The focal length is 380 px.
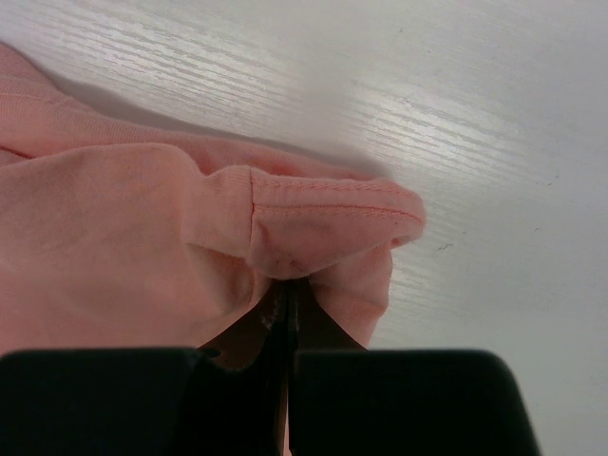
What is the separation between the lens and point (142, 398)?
1.21 inches

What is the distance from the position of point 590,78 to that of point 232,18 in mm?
118

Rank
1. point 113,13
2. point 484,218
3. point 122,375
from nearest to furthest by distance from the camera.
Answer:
1. point 122,375
2. point 113,13
3. point 484,218

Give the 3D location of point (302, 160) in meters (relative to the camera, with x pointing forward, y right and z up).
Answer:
(0.131, -0.001, 0.025)

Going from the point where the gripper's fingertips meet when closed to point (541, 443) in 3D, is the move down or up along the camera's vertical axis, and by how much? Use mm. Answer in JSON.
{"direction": "down", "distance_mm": 86}

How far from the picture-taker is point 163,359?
0.03 metres

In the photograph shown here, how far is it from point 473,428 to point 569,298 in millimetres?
157

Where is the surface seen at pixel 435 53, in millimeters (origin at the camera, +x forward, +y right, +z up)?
(120, 42, 57)

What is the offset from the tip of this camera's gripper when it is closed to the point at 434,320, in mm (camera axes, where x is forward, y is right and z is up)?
(9, 60, -19)

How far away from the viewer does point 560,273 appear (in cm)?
14.8

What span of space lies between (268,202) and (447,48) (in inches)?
2.98

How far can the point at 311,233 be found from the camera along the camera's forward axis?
0.12 meters

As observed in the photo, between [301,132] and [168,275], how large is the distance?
0.235ft

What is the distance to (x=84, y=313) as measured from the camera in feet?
0.49

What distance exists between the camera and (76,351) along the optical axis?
34mm

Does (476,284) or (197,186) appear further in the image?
(476,284)

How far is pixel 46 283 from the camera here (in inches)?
5.54

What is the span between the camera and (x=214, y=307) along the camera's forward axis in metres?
0.14

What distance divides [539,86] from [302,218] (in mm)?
90

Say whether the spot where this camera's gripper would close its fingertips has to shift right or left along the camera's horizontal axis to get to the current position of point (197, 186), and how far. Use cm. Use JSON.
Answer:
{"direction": "left", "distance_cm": 2.9}

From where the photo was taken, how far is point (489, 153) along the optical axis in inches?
5.17

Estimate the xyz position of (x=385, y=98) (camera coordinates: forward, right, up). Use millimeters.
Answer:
(125, 27, 44)

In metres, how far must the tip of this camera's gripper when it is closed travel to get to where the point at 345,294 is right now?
0.02

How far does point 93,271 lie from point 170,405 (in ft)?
0.42

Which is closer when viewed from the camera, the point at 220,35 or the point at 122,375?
the point at 122,375

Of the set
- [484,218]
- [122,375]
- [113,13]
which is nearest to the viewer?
[122,375]
